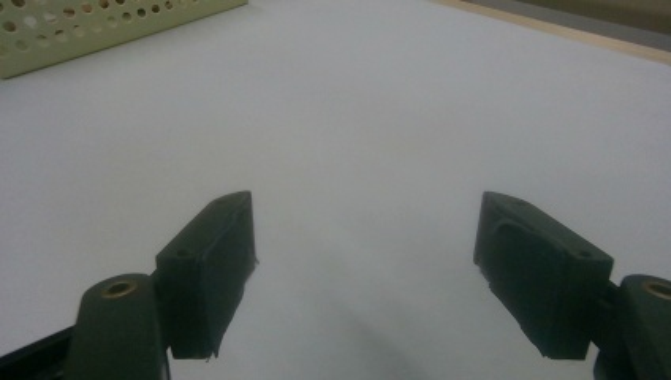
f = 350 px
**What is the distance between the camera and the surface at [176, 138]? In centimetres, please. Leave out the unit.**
23.7

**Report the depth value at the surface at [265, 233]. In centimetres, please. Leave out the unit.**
18.0

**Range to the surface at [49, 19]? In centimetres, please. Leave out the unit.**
29.4

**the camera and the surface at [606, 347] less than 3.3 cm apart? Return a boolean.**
false

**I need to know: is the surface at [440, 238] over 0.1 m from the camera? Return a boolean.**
true

